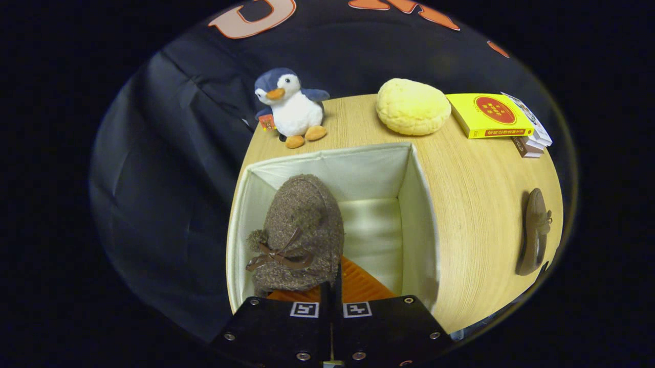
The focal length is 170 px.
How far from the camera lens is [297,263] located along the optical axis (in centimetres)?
10.3

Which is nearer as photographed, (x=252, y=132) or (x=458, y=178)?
(x=458, y=178)

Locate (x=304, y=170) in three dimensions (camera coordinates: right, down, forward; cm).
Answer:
(-3.3, -2.8, 20.0)

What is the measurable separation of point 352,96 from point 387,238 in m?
0.483

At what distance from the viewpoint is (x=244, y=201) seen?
0.178 metres

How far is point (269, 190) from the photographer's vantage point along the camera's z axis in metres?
0.227

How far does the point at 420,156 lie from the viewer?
322 millimetres

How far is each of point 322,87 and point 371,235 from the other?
0.586 meters

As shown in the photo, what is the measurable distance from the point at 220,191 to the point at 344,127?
29.26 inches

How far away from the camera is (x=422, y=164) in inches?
12.33

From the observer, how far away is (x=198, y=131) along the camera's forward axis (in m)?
0.528

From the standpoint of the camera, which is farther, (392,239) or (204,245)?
(204,245)

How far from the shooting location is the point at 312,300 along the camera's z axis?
75mm

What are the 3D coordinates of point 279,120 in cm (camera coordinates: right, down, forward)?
(-12.2, -18.7, 34.6)

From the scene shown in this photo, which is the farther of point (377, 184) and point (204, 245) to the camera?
point (204, 245)

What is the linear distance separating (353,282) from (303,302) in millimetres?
37

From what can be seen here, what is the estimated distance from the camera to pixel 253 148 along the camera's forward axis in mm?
468
